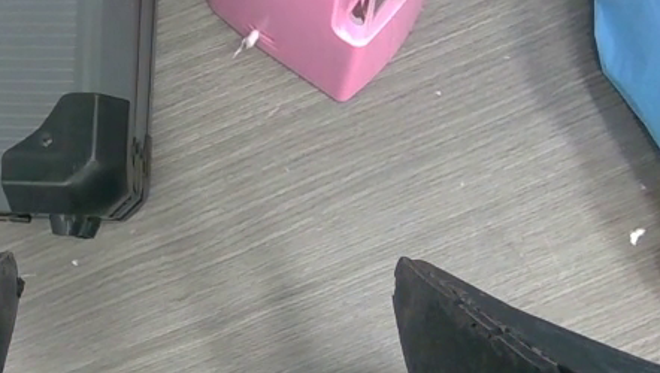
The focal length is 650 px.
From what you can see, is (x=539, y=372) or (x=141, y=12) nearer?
(x=539, y=372)

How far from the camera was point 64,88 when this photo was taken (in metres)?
0.25

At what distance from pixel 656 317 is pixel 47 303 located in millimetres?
331

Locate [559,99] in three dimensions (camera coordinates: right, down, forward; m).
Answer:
(0.126, -0.049, 0.391)

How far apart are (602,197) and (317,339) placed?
0.578ft

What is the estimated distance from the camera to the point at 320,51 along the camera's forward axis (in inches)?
13.05

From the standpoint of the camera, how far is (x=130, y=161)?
275mm

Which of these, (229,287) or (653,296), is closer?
(229,287)

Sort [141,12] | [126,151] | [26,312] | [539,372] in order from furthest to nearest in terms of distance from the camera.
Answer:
[26,312] → [141,12] → [126,151] → [539,372]

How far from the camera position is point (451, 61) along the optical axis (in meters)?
0.39

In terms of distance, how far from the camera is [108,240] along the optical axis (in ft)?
1.13

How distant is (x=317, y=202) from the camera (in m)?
0.36

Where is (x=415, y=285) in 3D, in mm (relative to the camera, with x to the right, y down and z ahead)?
(17, 20, 138)

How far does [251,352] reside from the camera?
348 millimetres

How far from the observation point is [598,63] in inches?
15.63

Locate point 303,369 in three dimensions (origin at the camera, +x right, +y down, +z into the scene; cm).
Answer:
(-1.5, 9.9, 35.0)

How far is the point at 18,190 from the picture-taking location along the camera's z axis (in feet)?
0.82

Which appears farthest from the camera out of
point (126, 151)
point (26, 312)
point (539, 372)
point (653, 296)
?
point (653, 296)

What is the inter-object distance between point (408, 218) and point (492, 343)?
0.878 feet

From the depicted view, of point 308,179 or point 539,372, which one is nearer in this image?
point 539,372

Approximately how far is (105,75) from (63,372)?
6.82 inches

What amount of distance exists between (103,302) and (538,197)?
0.25 meters

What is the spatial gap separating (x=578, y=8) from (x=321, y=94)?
15.7 centimetres
